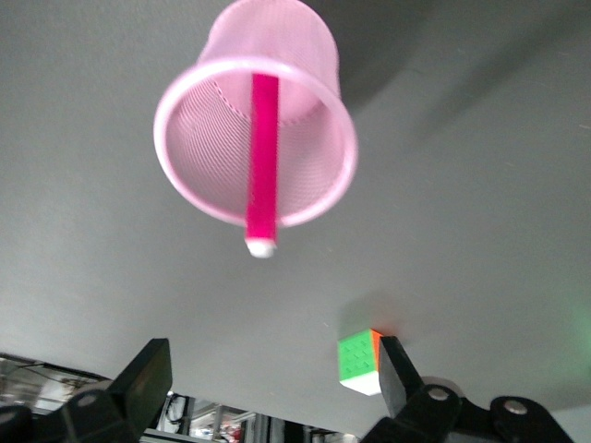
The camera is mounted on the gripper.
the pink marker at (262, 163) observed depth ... 166 mm
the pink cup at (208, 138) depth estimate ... 200 mm
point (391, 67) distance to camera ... 223 mm
